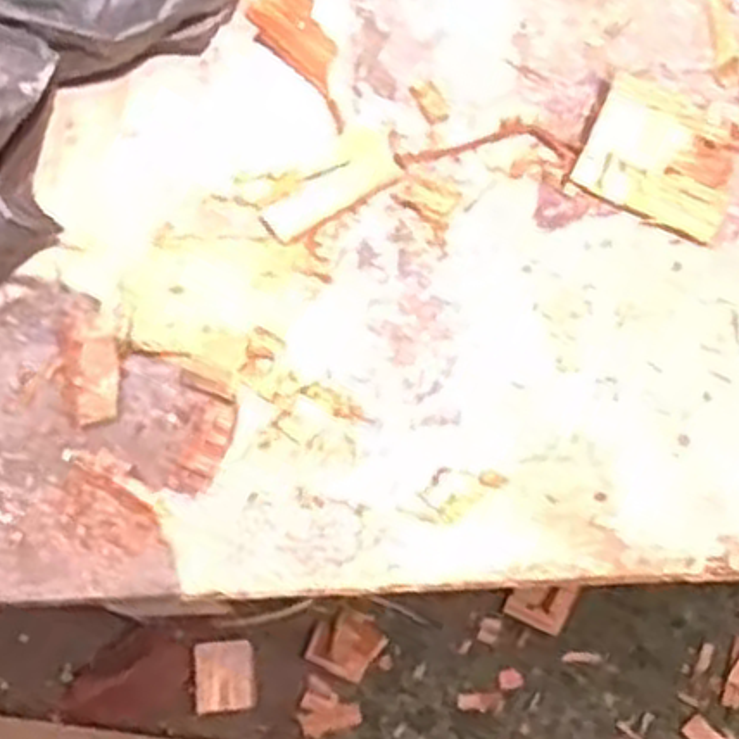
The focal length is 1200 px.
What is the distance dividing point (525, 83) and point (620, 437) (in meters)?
0.169

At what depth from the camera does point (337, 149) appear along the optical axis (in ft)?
1.735

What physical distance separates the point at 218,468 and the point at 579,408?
0.484 ft

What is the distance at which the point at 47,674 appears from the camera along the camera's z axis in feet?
3.956

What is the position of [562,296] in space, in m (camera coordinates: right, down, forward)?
(0.081, -0.031, 0.498)

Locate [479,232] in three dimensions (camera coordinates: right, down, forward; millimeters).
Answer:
(47, -58, 510)

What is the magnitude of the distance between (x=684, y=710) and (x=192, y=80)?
32.07 inches

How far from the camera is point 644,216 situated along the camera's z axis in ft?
1.655

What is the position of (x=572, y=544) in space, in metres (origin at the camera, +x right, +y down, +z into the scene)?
(0.079, 0.069, 0.462)

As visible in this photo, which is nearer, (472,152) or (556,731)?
(472,152)

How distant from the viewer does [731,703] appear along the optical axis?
1.109 metres

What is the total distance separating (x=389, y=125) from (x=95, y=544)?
21.9cm

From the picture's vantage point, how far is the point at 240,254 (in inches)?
20.16

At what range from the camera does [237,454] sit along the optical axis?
0.486m

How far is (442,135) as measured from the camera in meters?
0.528

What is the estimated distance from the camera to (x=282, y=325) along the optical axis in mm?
499

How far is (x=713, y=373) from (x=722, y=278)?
1.67 inches

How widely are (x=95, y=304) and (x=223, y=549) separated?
0.120 meters

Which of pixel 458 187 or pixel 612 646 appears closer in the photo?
pixel 458 187

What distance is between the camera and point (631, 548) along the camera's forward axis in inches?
18.03

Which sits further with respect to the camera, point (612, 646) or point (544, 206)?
point (612, 646)
